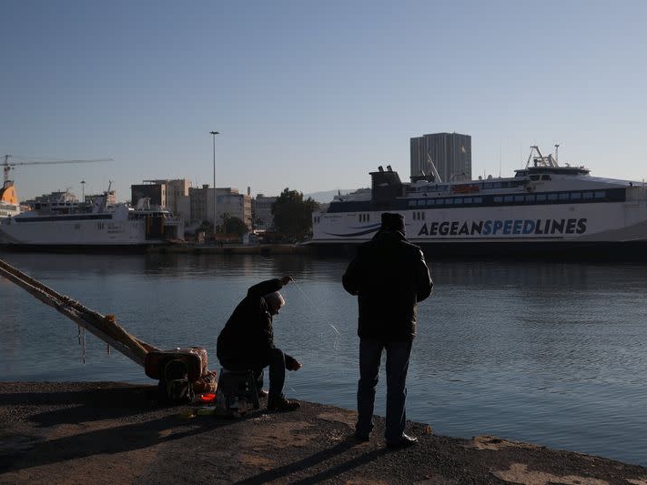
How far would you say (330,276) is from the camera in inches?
1735

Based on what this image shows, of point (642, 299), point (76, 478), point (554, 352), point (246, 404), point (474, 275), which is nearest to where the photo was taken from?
point (76, 478)

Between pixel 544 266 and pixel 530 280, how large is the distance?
15637mm

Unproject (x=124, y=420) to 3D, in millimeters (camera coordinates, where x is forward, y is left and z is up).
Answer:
(6722, 1842, -1649)

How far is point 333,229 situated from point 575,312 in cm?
5303

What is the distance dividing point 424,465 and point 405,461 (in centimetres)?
15

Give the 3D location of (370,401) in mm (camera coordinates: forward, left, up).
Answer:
(6093, -395, -1331)

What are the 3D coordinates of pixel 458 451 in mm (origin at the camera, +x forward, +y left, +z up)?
(5843, -1079, -1676)

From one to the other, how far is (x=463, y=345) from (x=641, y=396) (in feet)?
18.5

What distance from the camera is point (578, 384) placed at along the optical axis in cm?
1125

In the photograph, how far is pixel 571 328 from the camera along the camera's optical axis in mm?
18920

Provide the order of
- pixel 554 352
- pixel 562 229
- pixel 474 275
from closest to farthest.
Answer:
pixel 554 352 → pixel 474 275 → pixel 562 229

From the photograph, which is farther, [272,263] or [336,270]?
[272,263]

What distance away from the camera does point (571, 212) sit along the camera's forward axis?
60.3 metres

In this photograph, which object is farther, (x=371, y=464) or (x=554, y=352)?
(x=554, y=352)

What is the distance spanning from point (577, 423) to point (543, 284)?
27515 millimetres

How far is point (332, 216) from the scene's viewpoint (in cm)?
7538

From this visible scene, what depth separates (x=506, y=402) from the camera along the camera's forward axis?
9892 millimetres

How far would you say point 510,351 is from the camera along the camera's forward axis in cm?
1489

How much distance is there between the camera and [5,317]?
22121mm

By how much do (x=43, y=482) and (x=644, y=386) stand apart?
30.2 feet

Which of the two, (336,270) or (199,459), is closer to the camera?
(199,459)

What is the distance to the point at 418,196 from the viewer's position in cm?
7050
